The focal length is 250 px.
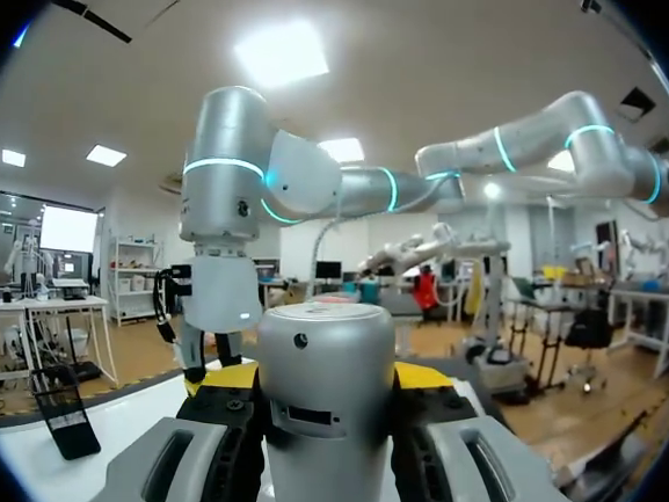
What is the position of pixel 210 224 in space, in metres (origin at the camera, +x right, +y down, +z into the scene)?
(-0.121, -0.027, 0.218)

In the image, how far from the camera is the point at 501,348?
1.652m

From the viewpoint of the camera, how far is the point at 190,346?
0.236 meters

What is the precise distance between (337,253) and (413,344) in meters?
2.842

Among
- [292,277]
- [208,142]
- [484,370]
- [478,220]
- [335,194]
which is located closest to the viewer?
[208,142]

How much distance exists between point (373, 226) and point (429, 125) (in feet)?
9.681

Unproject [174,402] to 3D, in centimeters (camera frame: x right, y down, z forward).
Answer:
(-27.9, 26.2, 29.9)

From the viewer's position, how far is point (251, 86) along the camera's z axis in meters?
1.808

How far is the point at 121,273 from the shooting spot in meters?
3.336

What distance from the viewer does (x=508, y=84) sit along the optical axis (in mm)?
1445

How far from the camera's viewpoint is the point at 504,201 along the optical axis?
433.1cm

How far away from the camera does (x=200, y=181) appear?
0.219 metres

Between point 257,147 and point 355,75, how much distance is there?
82.68 inches

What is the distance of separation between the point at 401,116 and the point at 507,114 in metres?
1.248

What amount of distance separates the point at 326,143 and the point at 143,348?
354.3cm

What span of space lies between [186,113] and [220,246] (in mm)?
2729

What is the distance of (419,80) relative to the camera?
1741mm

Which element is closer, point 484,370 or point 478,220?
point 484,370

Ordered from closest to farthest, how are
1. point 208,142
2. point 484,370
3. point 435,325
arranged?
point 208,142
point 484,370
point 435,325

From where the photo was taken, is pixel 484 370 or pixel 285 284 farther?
pixel 285 284

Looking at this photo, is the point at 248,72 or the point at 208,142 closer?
the point at 208,142

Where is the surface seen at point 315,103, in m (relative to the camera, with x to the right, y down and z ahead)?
(-0.183, -1.501, 2.176)

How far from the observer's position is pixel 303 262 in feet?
18.067
